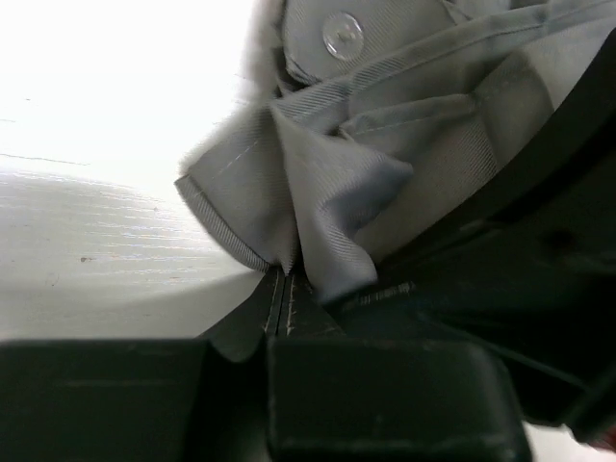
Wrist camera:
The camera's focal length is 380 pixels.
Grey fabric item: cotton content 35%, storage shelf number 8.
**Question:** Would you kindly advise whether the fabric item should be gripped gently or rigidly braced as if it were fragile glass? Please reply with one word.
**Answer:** Gently

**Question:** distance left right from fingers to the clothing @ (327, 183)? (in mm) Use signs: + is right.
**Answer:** 14

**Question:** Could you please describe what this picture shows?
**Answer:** A crumpled grey fabric item with stitched seams and a button lies on a pale, wood-grained surface, with black gripper parts in the foreground.

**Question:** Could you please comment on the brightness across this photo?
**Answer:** The upper left is very bright and washed out, while the lower and right parts are very dark.

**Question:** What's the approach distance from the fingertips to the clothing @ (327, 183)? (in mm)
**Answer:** 10

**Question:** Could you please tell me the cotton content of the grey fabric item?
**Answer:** 35% cotton

